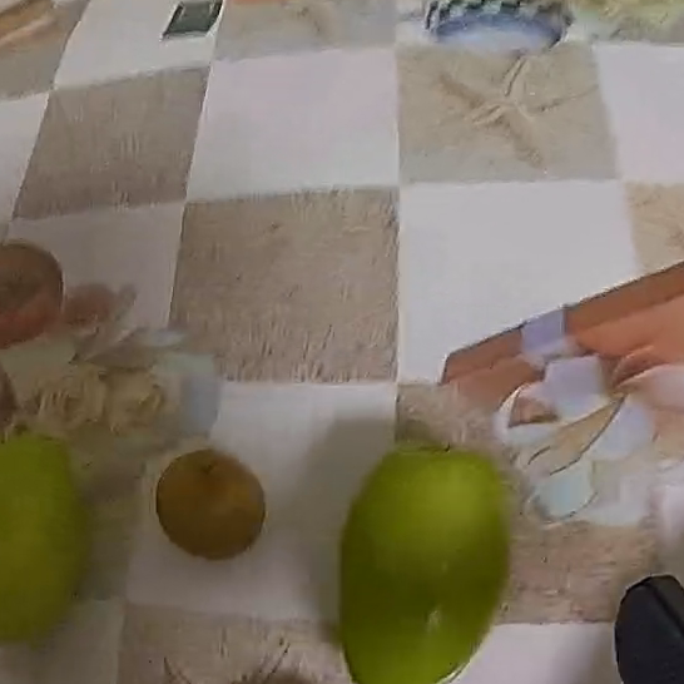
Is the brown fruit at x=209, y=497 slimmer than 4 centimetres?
Yes.
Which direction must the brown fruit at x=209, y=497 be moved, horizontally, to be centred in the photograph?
right
